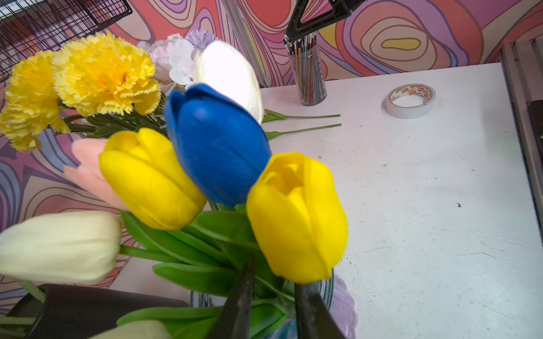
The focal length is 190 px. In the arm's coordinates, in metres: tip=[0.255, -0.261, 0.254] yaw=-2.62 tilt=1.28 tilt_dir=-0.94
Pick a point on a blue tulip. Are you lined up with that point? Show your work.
Blue tulip: at (219, 140)
Going straight down, the gripper lands at: (337, 333)
Offset right in the image ≈ 0.008 m (measured in the arm's xy plane; from this camera angle, the point appears left of the landing spot)
Offset up in the image ≈ 0.015 m
Image right, in the arm's axes = (cos(yaw), sin(yaw)) = (cos(-2.62), sin(-2.62)) = (-0.867, -0.498)
Image up, in the arm's axes = (-sin(yaw), cos(yaw)) = (0.498, -0.867)
Move = offset right × image right + offset up × image up = 0.008 × (-0.867, -0.498) + 0.015 × (0.498, -0.867) = (0.001, -0.017) m
Goal = tip + move = (0.255, -0.261) + (0.001, -0.017) = (0.256, -0.278) m
Length of the move = √(0.001² + (-0.017)²) = 0.017 m
Lined up (within 0.02 m)? 0.017 < 0.02, so yes
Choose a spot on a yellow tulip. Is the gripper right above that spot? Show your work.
Yellow tulip: at (146, 177)
Going straight down, the gripper lands at: (337, 333)
Offset right in the image ≈ -0.026 m
Offset up in the image ≈ 0.016 m
Image right, in the arm's axes = (cos(yaw), sin(yaw)) = (cos(-2.62), sin(-2.62)) = (-0.867, -0.498)
Image up, in the arm's axes = (-sin(yaw), cos(yaw)) = (0.498, -0.867)
Move = offset right × image right + offset up × image up = -0.026 × (-0.867, -0.498) + 0.016 × (0.498, -0.867) = (0.031, -0.001) m
Goal = tip + move = (0.255, -0.261) + (0.031, -0.001) = (0.286, -0.262) m
Length of the move = √(0.031² + (-0.001)²) = 0.031 m
Lined up (within 0.02 m)? 0.031 ≥ 0.02, so no
